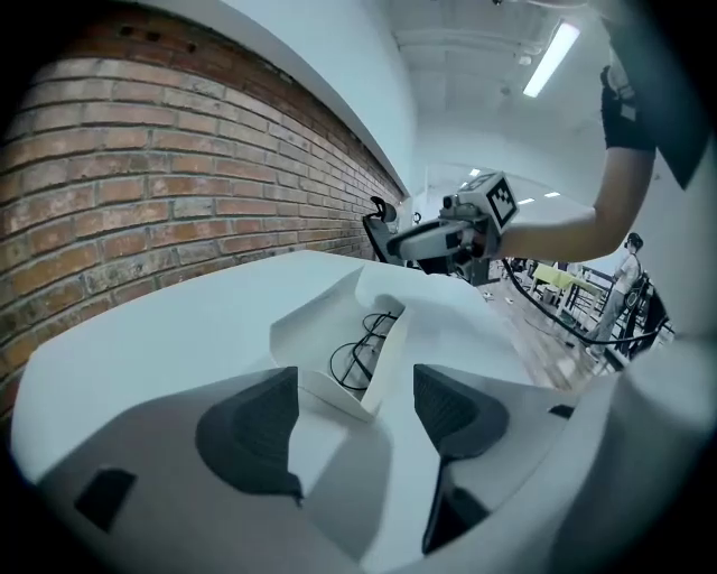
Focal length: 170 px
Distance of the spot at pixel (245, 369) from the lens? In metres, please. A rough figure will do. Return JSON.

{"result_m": 0.13}

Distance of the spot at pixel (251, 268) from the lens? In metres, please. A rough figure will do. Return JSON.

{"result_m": 0.39}

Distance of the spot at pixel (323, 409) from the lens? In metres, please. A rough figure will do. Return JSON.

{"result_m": 0.11}

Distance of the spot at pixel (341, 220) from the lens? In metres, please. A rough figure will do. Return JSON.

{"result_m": 1.01}

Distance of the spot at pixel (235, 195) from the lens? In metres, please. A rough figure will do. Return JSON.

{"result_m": 0.41}

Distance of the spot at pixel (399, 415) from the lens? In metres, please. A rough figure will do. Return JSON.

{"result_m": 0.11}

